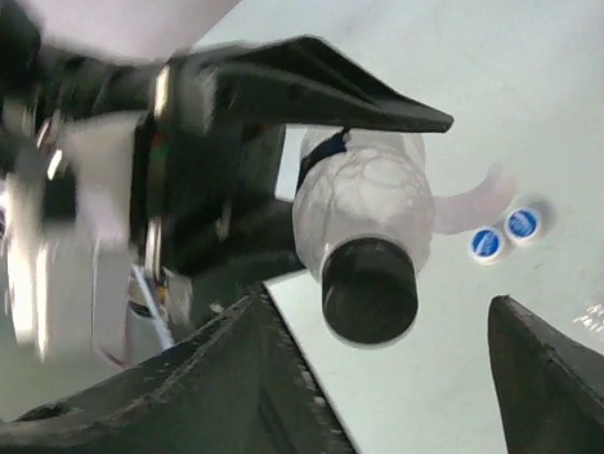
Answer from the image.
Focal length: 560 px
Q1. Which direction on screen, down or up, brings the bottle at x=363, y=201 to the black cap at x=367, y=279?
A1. down

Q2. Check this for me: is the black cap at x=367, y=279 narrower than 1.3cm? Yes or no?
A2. no

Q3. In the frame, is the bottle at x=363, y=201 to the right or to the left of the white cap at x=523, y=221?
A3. left

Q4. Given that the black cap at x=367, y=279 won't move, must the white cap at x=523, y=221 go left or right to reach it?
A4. left

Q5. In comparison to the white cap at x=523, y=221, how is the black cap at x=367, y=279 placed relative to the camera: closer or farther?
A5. closer

